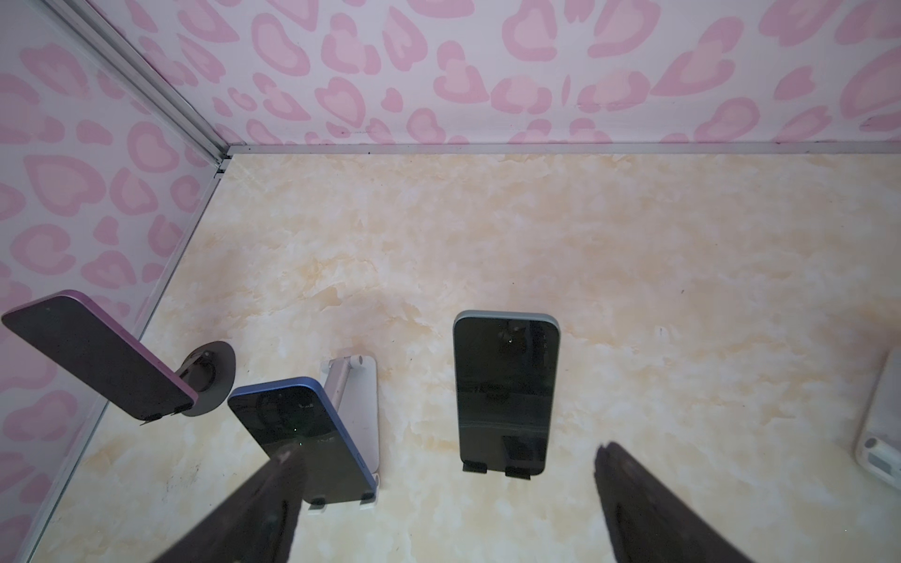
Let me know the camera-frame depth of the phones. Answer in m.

0.23m

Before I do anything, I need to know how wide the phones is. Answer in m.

0.07m

